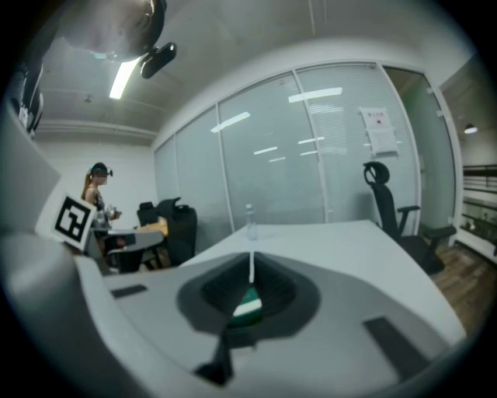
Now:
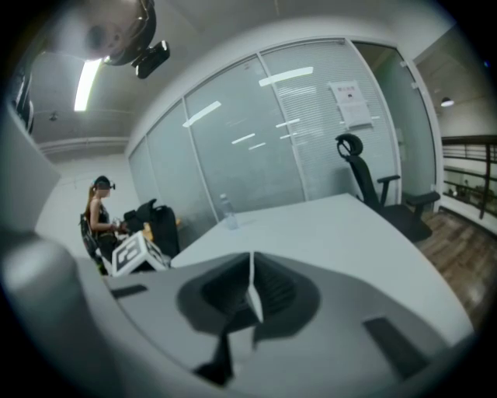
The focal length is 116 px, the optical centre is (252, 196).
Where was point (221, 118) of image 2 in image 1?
[251, 129]
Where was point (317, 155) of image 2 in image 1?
[341, 176]
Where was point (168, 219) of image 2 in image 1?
[189, 219]
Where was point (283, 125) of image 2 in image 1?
[308, 142]
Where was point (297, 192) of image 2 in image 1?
[318, 212]
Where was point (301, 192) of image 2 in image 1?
[322, 212]
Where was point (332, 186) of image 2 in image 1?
[353, 210]
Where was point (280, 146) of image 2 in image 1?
[306, 163]
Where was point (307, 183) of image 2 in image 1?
[328, 203]
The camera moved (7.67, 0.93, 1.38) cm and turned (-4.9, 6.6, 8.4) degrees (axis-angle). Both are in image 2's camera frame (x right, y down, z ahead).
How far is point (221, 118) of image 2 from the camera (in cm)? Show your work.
In image 1: (251, 129)
Lens distortion: too large to triangulate
Estimated depth ≈ 111.4 cm
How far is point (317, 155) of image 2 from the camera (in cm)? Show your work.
In image 1: (341, 176)
Lens distortion: too large to triangulate
Estimated depth ≈ 94.9 cm
